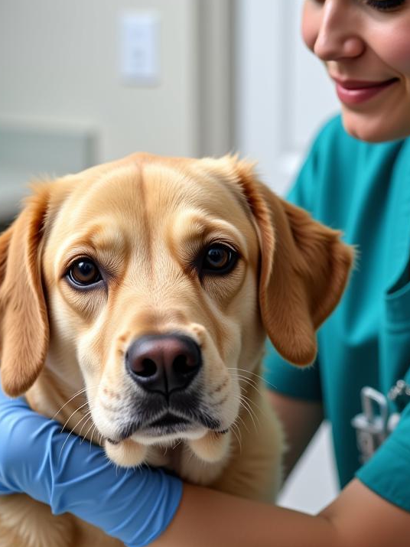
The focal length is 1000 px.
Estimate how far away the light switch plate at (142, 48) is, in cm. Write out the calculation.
Edges: (139, 11), (138, 85)
Real span ~ 18.3 cm
Apparent span = sqrt((139 - 138)**2 + (85 - 11)**2) = 74 px
Depth = focal length * real span / apparent span = 1000 * 18.3 / 74 = 247.3 cm
